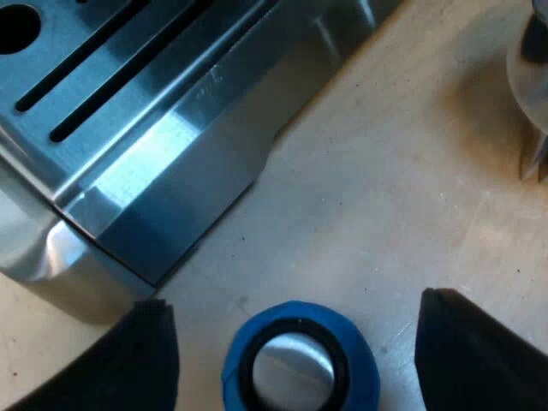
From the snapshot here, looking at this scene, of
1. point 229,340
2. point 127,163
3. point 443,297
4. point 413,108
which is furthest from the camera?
point 413,108

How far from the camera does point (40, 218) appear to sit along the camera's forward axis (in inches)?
5.57

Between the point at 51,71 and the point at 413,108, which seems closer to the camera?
the point at 51,71

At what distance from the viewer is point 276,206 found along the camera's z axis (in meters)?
0.200

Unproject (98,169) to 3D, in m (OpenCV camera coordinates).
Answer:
(-0.051, -0.014, 0.146)

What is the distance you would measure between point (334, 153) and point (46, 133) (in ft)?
0.344

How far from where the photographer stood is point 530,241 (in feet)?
0.627

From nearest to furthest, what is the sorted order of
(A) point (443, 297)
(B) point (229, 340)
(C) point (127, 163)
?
(A) point (443, 297) < (C) point (127, 163) < (B) point (229, 340)

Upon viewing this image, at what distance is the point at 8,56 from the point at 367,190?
0.129 metres

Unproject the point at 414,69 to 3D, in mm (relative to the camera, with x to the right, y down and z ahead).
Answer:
(56, -62, 217)

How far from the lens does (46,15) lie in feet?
0.537

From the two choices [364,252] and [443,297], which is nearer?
[443,297]

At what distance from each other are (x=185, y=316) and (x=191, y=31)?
0.097 meters

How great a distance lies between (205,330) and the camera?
186 mm

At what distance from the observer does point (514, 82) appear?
0.166 meters

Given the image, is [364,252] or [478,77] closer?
[364,252]

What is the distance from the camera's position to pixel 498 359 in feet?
0.278

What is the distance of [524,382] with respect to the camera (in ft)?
0.256

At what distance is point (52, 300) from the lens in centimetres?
15.4

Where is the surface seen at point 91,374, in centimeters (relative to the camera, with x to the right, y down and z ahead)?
(-3.1, 2.5, 8.4)

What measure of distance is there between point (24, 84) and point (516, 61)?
150 millimetres

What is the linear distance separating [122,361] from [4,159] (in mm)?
89

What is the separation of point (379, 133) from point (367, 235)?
1.70 inches
